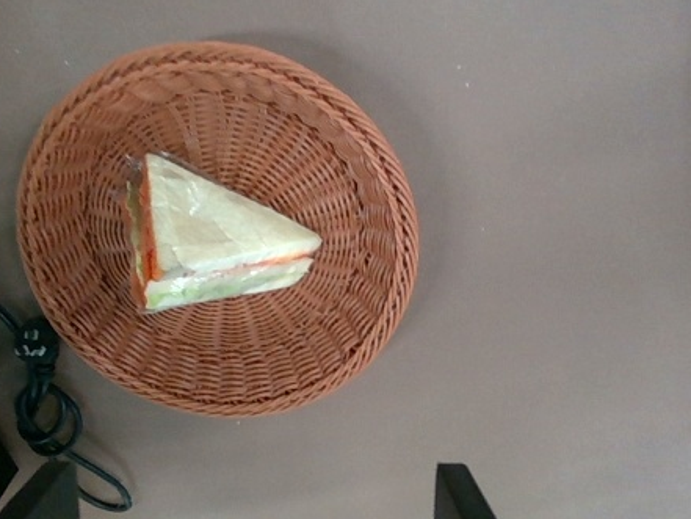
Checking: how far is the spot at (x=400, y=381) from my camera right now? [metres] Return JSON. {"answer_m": 0.553}
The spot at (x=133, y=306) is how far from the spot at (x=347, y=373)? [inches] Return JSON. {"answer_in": 7.4}
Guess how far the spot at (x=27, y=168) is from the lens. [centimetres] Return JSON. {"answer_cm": 41.1}
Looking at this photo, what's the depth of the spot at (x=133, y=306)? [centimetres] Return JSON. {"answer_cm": 50.4}
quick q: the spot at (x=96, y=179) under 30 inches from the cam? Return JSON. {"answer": true}
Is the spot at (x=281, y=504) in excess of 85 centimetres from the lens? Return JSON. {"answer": false}
